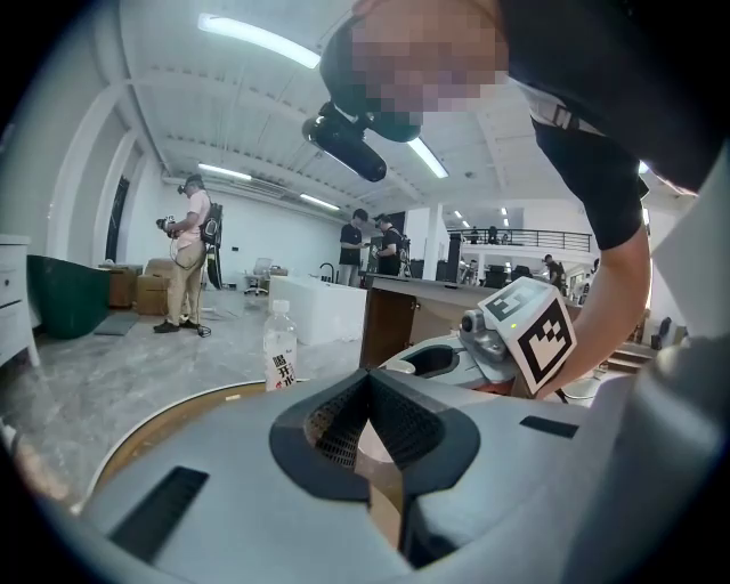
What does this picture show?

It shows a gripper's view of a tabletop in a large white room, with a person leaning in close and other people standing in the background.

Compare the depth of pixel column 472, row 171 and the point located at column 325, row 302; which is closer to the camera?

point located at column 325, row 302

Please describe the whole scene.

A wide fisheye view shows a bright white indoor space with long ceiling lights and a shiny grey floor, where several people are standing and working. In front is a grey gripper with dark, mesh-like jaws above a round table, with a plastic bottle nearby. On the right, a person in dark clothing with a blurred face leans over, beside a device carrying a black-and-white marker block.

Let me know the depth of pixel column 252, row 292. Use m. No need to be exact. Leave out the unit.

3.9

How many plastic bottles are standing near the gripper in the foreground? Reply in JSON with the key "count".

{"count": 1}

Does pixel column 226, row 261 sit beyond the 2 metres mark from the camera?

Yes

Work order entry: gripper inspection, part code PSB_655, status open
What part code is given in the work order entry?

The part code is PSB_655.

